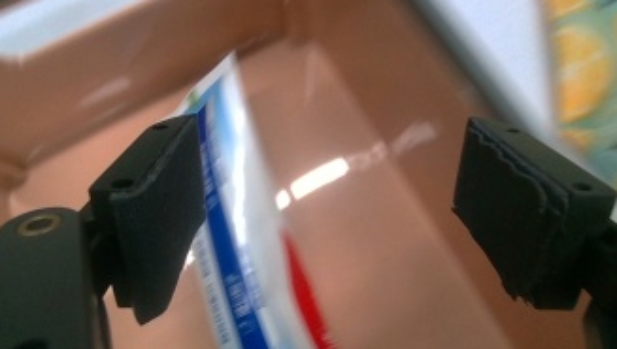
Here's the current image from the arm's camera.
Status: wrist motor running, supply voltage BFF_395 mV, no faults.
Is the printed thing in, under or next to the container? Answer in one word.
In
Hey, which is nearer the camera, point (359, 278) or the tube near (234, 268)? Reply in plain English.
Of point (359, 278) and the tube near (234, 268), the one in front from the camera's view is the tube near (234, 268).
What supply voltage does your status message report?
BFF_395 mV
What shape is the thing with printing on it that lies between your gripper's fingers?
Long and narrow, tapering at one end
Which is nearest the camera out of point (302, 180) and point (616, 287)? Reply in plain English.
Between point (302, 180) and point (616, 287), the one more in the foreground is point (616, 287).
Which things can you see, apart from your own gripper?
A brown container, a white and blue package with some red, and a surface with an orange-slice pattern
